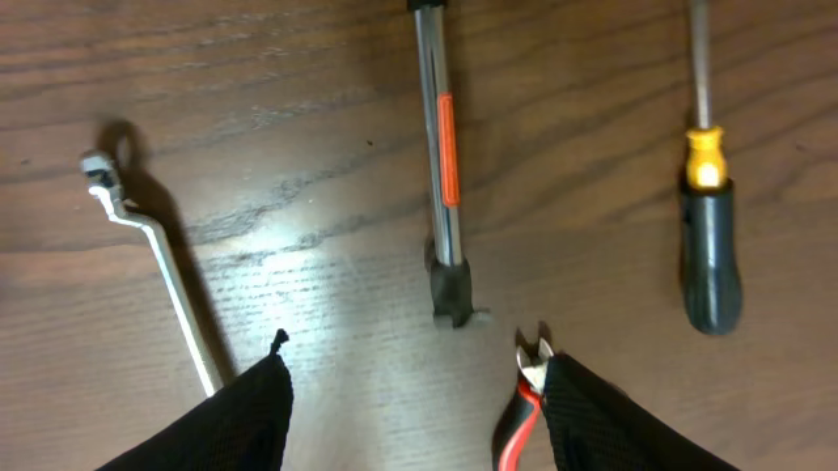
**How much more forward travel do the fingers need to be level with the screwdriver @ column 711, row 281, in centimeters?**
Looks like 8.2 cm.

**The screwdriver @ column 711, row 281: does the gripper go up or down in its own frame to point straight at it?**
Move down.

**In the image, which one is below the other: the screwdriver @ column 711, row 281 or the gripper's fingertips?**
In the image, the gripper's fingertips are below the screwdriver @ column 711, row 281.

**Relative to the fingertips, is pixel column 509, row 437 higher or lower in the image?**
In the image, pixel column 509, row 437 appears lower than the fingertips.

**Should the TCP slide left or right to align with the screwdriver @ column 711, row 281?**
That's right.

